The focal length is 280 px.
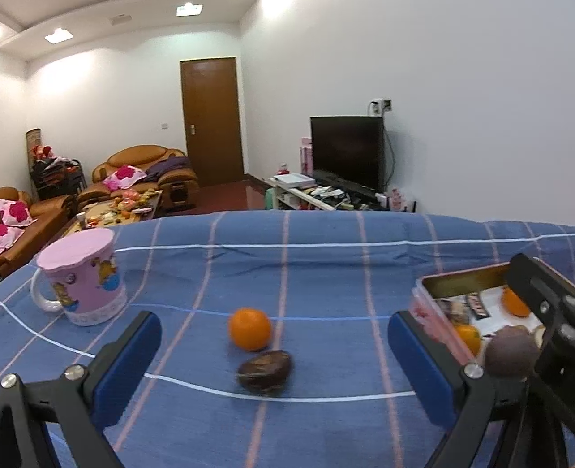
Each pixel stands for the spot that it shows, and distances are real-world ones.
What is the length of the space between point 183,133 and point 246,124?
1010mm

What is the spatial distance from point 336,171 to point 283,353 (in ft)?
5.926

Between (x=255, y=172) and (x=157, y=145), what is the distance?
158.3cm

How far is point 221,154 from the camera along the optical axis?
4.168 metres

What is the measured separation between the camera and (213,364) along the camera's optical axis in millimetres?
201

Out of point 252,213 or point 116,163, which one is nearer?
point 252,213

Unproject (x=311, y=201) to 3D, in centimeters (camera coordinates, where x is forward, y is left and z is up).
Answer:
(179.6, -15.5, 21.6)

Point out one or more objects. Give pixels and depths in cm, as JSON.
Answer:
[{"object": "blue checked cloth", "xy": [326, 269], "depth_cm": 29.8}]

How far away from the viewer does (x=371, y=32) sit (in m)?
1.368

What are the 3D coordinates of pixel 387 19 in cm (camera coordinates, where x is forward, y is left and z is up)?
(121.4, -63.3, 130.6)

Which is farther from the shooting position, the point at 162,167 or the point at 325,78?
the point at 162,167

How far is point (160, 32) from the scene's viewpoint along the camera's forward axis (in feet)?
10.040

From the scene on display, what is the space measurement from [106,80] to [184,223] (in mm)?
4319

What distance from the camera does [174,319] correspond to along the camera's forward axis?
0.251m

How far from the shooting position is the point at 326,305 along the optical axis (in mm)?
270

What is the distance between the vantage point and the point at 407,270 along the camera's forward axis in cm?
28.4

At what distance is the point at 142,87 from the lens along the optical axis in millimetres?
3269

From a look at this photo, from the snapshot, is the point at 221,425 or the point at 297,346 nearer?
the point at 221,425
